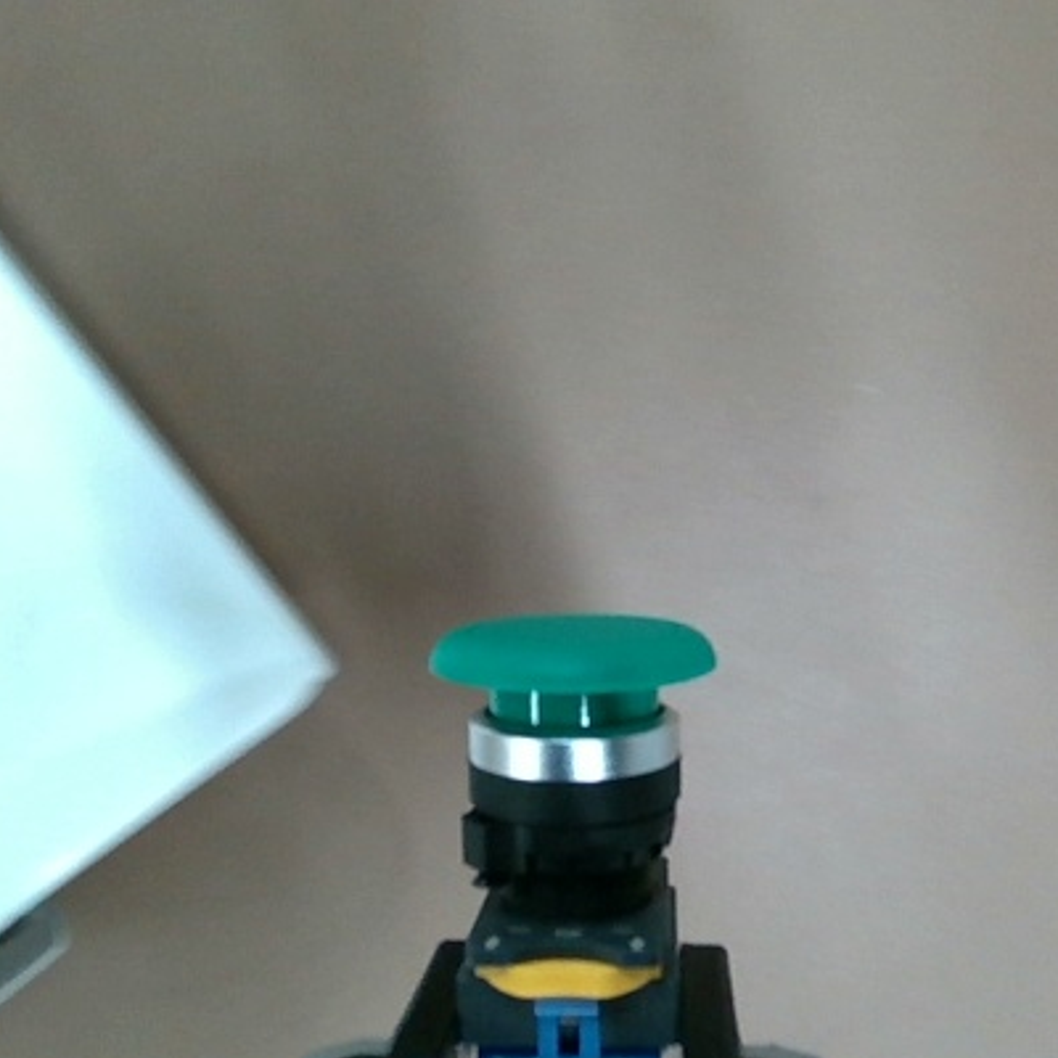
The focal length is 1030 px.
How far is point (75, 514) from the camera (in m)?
0.273
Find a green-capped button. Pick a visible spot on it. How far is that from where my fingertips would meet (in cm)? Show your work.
Where the fingertips would meet: at (587, 1008), depth ≈ 16.4 cm
Green-capped button: at (562, 673), depth ≈ 13.4 cm
Ahead = object depth - fingertip depth = 13.4 - 16.4 = -3.0 cm
Right of the fingertips ≈ -0.1 cm
Down from the fingertips ≈ -5.5 cm
Total distance = √(ahead² + right² + down²) = √((-3.0)² + (-0.1)² + (-5.5)²) = 6.3 cm
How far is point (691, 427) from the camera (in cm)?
35.2
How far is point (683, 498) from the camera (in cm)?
35.5
